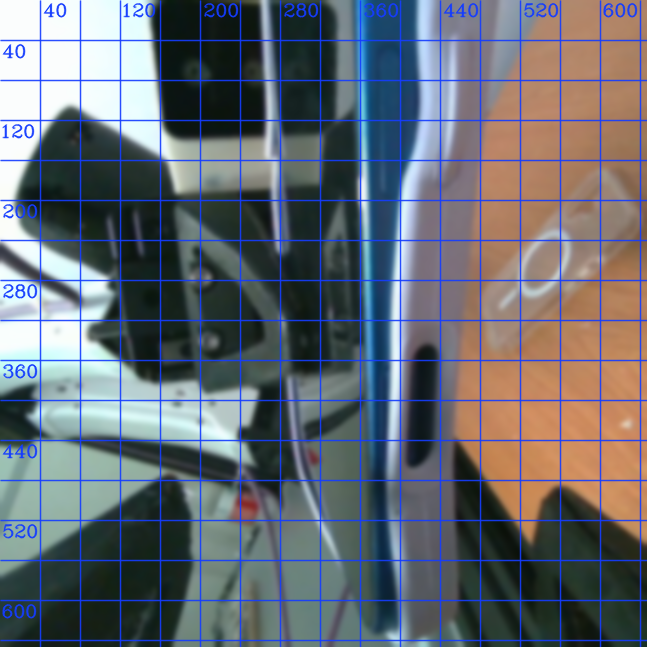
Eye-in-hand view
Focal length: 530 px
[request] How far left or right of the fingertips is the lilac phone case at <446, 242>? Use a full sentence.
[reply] Taken left-right from the claw, the lilac phone case at <446, 242> is located 10 millimeters to the right.
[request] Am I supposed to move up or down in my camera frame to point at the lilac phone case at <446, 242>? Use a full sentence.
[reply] In the camera picture, the jaws need to travel toward the lilac phone case at <446, 242> by going up.
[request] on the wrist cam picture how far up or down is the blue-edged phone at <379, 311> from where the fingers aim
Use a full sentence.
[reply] For the arm to point straight at the blue-edged phone at <379, 311>, its up/down shift in the gripper's own frame is 41 millimeters up.
